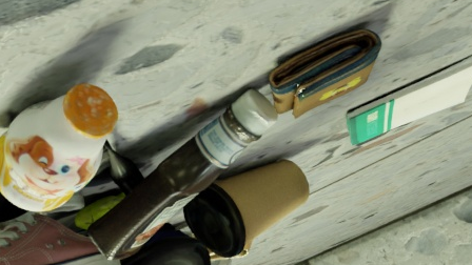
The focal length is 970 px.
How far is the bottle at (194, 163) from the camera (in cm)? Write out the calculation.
Edge pixels: (97, 248), (270, 101)
True size across the line of sight ≈ 19.8 cm
Apparent size = √((270 − 97)² + (248 − 101)²) = 227 px
Depth = focal length × true size / apparent size = 970 × 19.8 / 227 = 84.6 cm
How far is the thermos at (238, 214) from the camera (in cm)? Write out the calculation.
Edge pixels: (201, 244), (294, 163)
True size across the line of sight ≈ 14.4 cm
Apparent size = √((294 − 201)² + (244 − 163)²) = 123 px
Depth = focal length × true size / apparent size = 970 × 14.4 / 123 = 113.6 cm
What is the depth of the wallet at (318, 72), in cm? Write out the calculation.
Edge pixels: (272, 97), (381, 43)
True size across the line of sight ≈ 10.0 cm
Apparent size = √((381 − 272)² + (97 − 43)²) = 122 px
Depth = focal length × true size / apparent size = 970 × 10.0 / 122 = 79.5 cm
